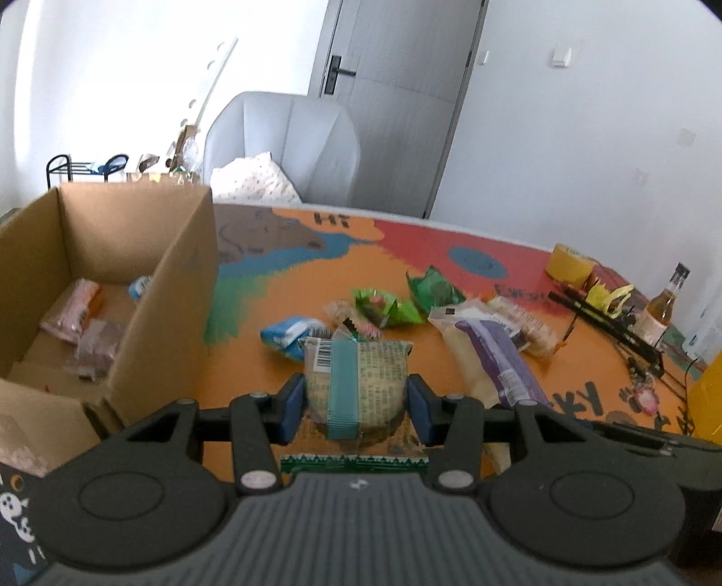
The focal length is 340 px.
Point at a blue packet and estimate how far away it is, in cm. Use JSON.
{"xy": [284, 336], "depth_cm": 22.9}
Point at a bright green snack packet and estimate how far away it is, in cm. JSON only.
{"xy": [429, 290], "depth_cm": 31.6}
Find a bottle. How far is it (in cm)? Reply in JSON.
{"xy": [645, 330], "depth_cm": 37.3}
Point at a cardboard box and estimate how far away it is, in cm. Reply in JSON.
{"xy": [108, 235], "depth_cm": 22.7}
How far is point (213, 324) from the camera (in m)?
0.257
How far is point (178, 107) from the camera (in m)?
1.473
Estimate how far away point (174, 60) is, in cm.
130.2
